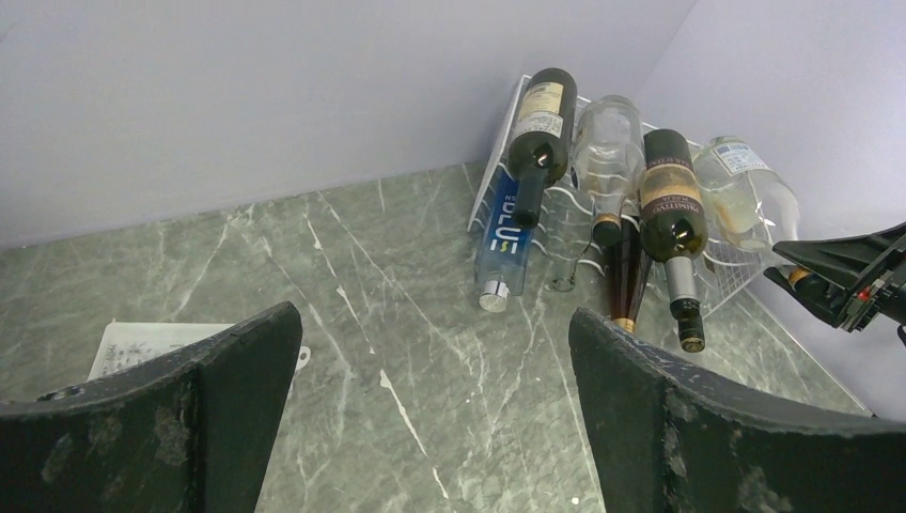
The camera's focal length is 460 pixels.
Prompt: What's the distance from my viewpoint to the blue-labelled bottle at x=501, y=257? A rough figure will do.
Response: 54 cm

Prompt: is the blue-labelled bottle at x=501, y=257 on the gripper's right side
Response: yes

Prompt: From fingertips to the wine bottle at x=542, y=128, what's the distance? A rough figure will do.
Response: 44 cm

